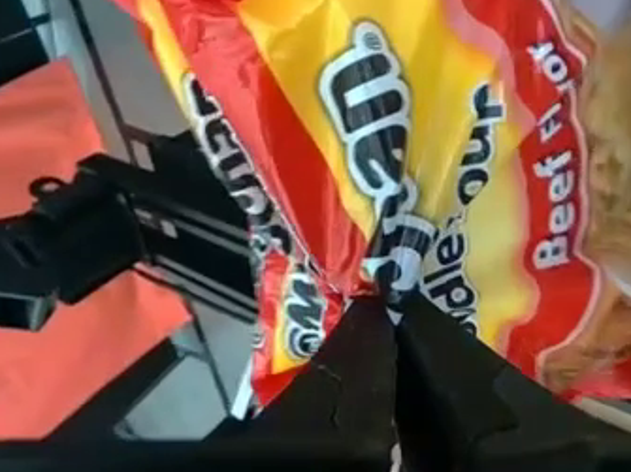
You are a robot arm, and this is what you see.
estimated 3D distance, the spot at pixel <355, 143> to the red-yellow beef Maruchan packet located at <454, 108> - 0.02 meters.
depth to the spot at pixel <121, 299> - 2.66 meters.
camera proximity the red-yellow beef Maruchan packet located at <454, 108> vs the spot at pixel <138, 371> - The red-yellow beef Maruchan packet located at <454, 108>.
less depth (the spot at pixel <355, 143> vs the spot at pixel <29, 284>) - The spot at pixel <355, 143>.
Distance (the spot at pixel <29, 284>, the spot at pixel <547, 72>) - 0.34 meters.
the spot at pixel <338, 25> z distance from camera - 0.09 meters.
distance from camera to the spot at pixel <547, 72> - 0.11 meters.
